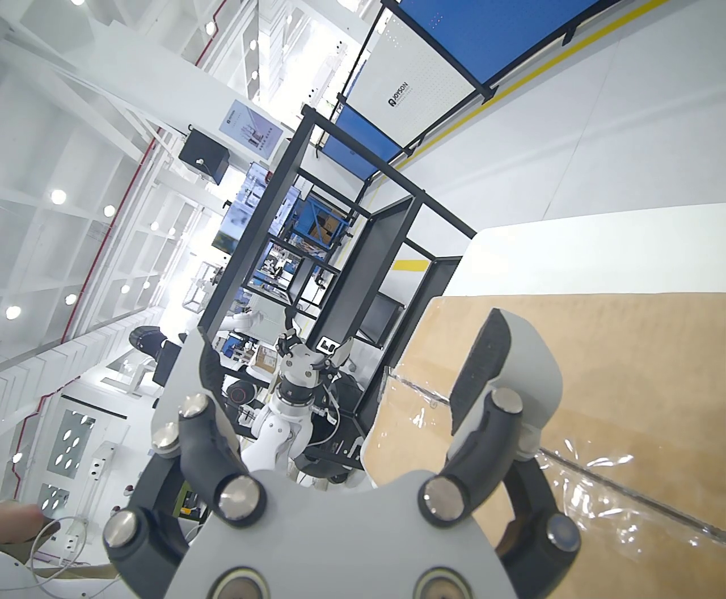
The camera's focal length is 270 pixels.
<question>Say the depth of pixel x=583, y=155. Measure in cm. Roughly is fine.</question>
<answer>122cm</answer>
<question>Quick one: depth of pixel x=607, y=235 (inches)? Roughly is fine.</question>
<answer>14in</answer>
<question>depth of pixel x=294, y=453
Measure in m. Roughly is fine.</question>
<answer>0.47m</answer>
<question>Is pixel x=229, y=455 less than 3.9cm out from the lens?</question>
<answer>No</answer>
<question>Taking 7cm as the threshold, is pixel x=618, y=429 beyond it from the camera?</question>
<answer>Yes</answer>
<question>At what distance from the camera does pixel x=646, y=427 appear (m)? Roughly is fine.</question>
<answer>0.14m</answer>
